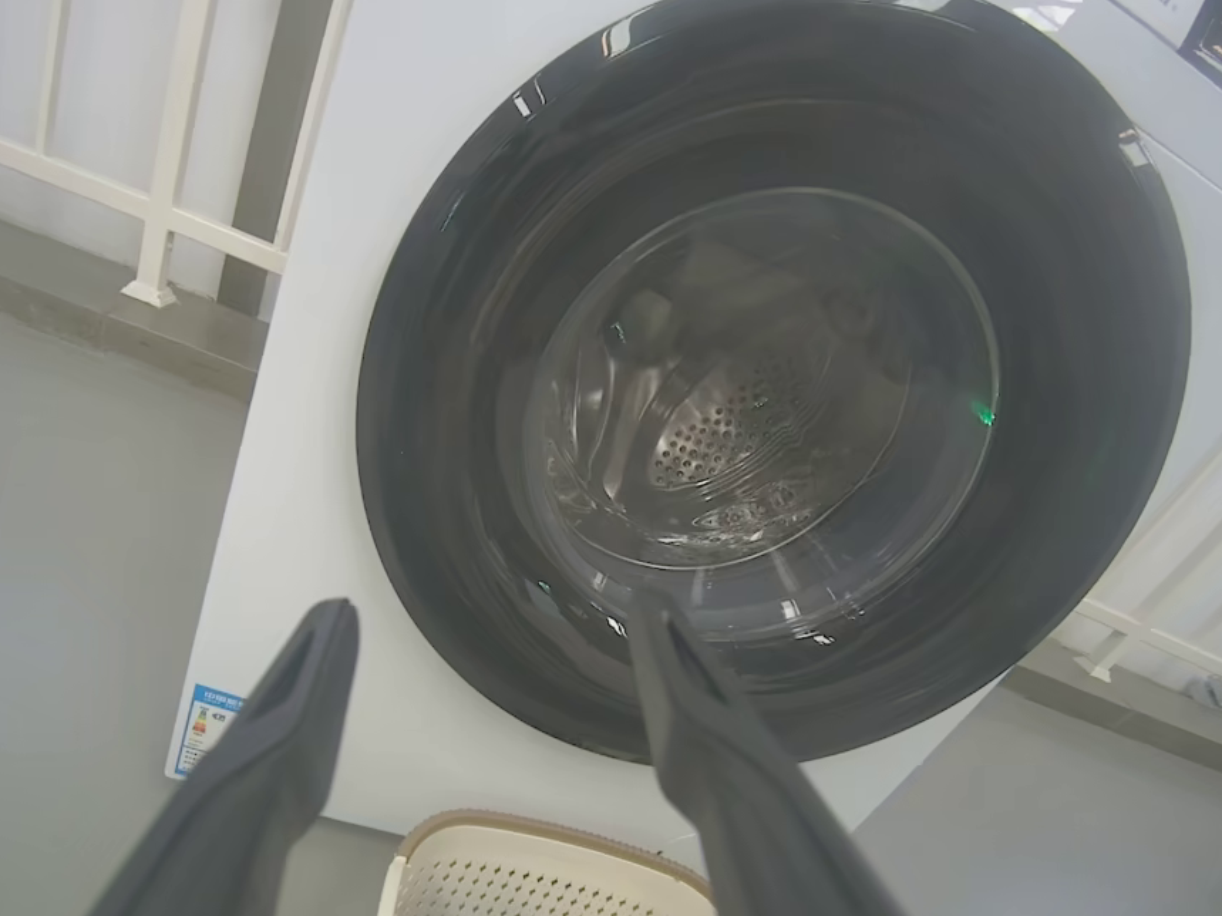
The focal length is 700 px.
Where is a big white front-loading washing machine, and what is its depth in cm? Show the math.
Position in the image: (788, 273)
Endpoints: (280, 288), (1147, 498)
Span in pixels = sqrt((1147 - 280)**2 + (498 - 288)**2) = 892 px
True span ~ 52.7 cm
Distance from the camera = focal length * true span / span in pixels = 700 * 52.7 / 892 = 41.4 cm
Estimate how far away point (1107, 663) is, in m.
1.67
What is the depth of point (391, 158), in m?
0.35
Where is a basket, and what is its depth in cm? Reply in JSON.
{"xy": [529, 882], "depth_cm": 56.0}
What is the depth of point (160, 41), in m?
1.07
